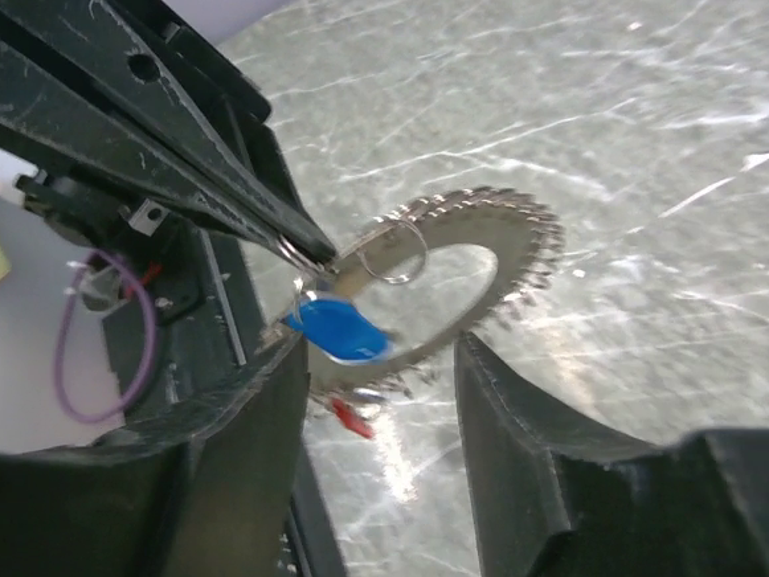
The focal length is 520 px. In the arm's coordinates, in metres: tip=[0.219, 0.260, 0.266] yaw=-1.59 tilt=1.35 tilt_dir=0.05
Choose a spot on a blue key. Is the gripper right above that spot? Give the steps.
Blue key: pixel (332, 326)
Spot straight below the gripper: (502, 458)
Error right in the image: about -0.019 m
Error up in the image: about 0.011 m
Image right, in the arm's axes = (cos(yaw), sin(yaw)) = (cos(-1.59), sin(-1.59)) = (-0.019, -1.000)
Image up, in the arm's axes = (-sin(yaw), cos(yaw)) = (1.000, -0.019)
Move = error right * image right + error up * image up = -0.019 * (-0.019, -1.000) + 0.011 * (1.000, -0.019) = (0.011, 0.019) m
Target = tip + move = (0.219, 0.260) + (0.011, 0.019) = (0.230, 0.279) m
Length of the move = sqrt(0.011^2 + 0.019^2) = 0.022 m
Lined up (within 0.02 m)? 0.022 >= 0.02, so no
